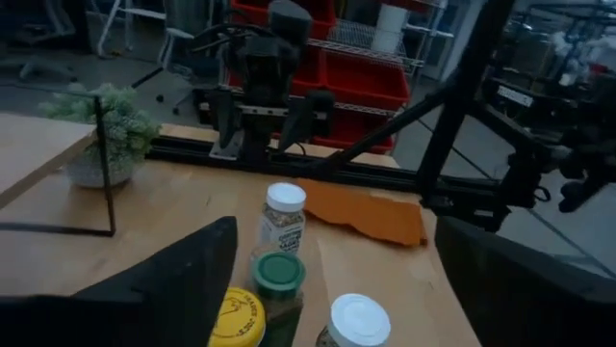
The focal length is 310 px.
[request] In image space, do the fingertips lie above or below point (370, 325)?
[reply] In the image, the fingertips are above point (370, 325).
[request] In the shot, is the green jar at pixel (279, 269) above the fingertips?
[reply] No.
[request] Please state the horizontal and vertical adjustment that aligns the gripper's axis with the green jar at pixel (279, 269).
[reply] Roughly 0.036 m to the left and 0.105 m down.
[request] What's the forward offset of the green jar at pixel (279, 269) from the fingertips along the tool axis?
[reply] 0.120 m more.
